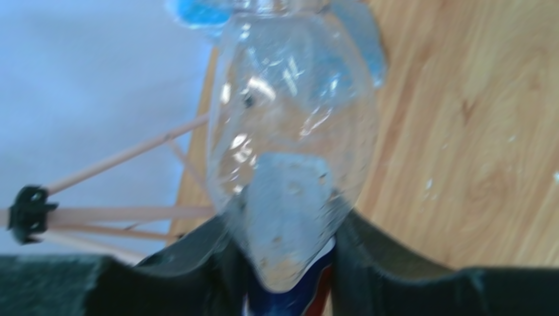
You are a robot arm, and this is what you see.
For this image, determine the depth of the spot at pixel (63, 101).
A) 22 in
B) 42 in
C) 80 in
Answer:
A
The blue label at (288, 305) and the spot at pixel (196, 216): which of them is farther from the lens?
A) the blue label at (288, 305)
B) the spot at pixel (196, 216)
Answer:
B
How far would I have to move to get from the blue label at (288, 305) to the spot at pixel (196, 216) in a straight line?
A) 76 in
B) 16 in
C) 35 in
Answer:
B
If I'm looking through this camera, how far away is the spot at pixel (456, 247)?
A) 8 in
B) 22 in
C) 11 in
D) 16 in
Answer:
C
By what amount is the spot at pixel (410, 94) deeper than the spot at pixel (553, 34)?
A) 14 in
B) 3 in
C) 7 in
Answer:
B
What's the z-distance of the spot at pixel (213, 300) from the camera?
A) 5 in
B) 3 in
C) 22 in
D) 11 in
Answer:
B
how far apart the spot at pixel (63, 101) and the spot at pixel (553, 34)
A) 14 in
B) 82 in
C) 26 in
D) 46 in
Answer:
C
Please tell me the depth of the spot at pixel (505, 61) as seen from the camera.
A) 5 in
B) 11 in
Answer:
B
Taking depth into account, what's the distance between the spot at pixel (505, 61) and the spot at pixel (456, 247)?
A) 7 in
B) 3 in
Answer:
A
